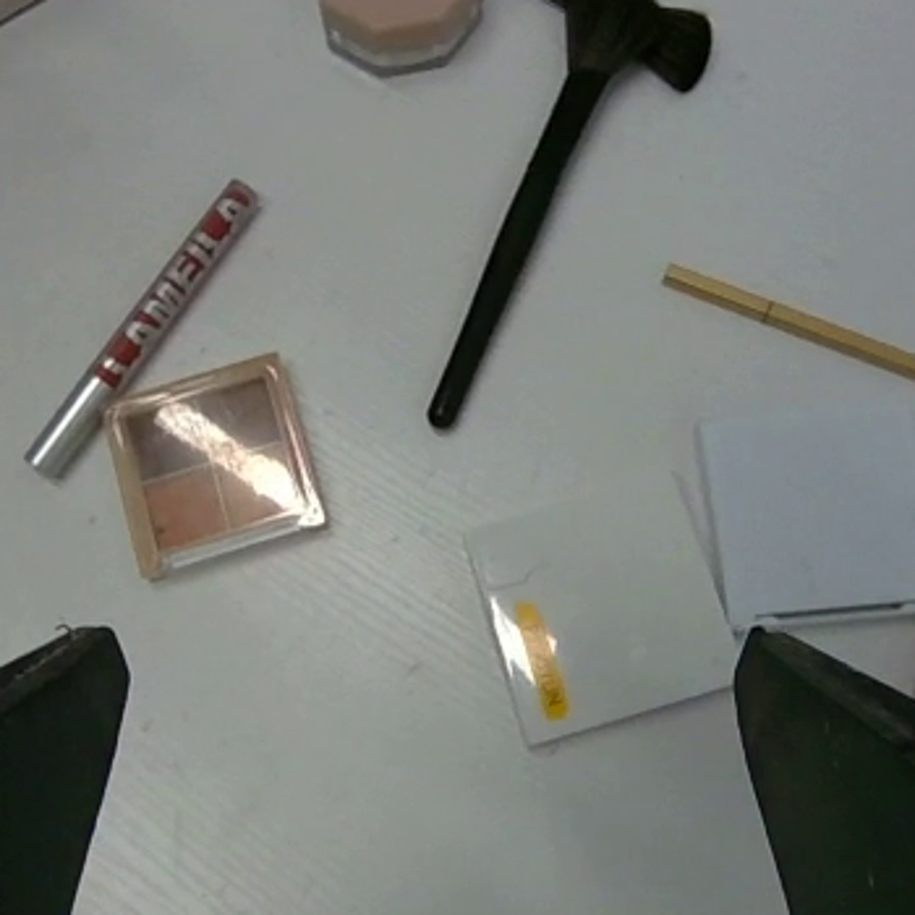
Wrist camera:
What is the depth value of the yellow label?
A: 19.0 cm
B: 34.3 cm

B

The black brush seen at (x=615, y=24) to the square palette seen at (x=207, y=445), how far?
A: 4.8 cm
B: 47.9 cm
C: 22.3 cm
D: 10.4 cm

C

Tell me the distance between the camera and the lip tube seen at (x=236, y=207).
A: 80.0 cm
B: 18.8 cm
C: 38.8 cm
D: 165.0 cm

C

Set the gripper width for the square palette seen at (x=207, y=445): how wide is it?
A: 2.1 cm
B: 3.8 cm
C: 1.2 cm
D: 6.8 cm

D

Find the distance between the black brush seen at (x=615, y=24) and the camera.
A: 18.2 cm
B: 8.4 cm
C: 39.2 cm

C

